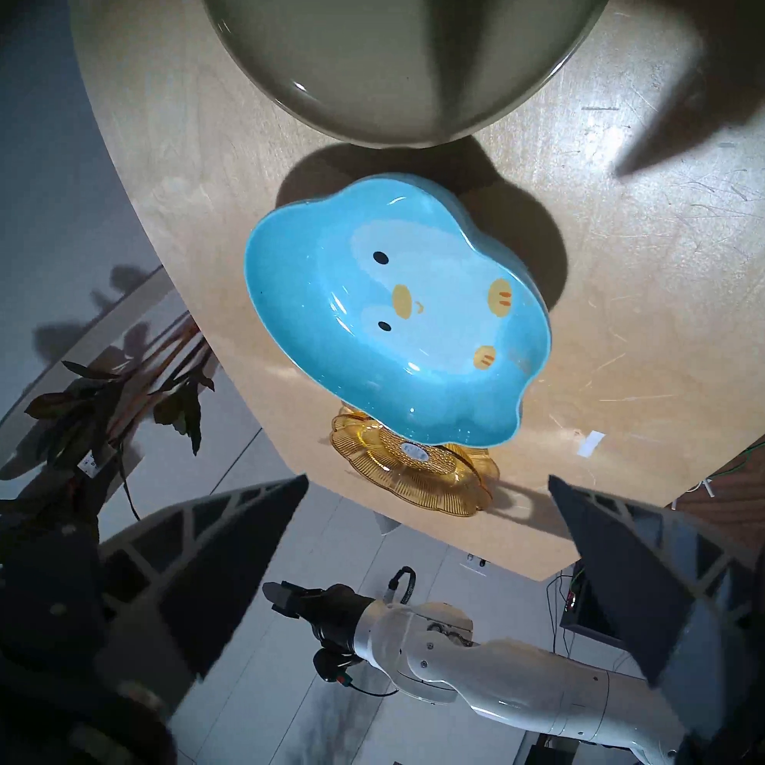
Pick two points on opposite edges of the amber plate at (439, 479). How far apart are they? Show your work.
Actual size ≈ 21.5 cm
Edges: (330, 440), (488, 489)
Size in pixels = sqrt((488 - 330)^2 + (489 - 440)^2) = 165 px
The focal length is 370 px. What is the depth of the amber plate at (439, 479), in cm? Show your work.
Distance = focal length * actual size / size in pixels = 370 * 21.5 / 165 = 48.2 cm
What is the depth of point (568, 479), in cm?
39.0
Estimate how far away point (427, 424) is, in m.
0.348
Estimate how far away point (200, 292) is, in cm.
41.1
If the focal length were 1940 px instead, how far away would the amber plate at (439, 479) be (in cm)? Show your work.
Distance = focal length * actual size / size in pixels = 1940 * 21.5 / 165 = 252.8 cm
